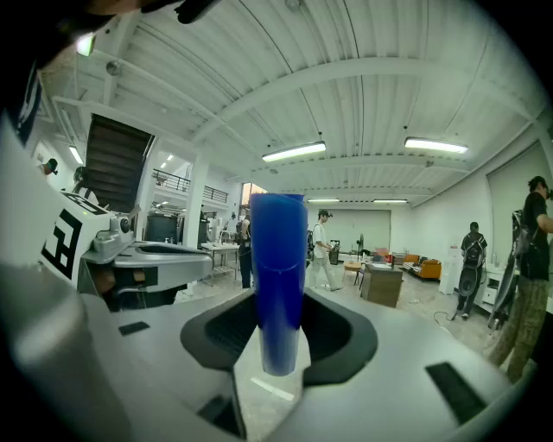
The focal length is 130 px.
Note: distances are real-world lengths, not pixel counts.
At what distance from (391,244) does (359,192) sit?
2825mm

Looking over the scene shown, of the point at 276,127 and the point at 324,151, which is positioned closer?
the point at 276,127

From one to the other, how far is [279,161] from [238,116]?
5.162 feet

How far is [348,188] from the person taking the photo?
4241mm

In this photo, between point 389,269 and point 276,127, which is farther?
point 276,127

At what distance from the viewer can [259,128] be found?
1.995 meters

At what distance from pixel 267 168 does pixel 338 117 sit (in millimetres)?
2328

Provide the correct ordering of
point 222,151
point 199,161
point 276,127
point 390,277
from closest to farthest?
1. point 390,277
2. point 276,127
3. point 199,161
4. point 222,151

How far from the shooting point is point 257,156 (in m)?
2.858

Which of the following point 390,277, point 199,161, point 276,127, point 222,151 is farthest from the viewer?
point 222,151

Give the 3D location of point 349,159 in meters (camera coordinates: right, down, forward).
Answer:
(1.567, -1.426, 2.479)

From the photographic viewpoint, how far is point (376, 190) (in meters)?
3.763

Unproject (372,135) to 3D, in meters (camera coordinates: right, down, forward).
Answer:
(1.664, -1.553, 1.732)

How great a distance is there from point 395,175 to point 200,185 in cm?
487.7

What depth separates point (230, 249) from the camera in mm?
2866

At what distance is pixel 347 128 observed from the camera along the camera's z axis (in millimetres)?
1727

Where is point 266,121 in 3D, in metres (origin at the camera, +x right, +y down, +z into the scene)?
(-0.184, -1.702, 1.825)

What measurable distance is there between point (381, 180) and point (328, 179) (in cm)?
165.6

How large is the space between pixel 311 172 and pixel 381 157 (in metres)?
1.830

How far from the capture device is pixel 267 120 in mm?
1809

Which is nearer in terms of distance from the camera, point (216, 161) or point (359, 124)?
point (359, 124)

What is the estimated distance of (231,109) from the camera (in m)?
1.469

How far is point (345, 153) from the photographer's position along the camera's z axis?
2.409 metres
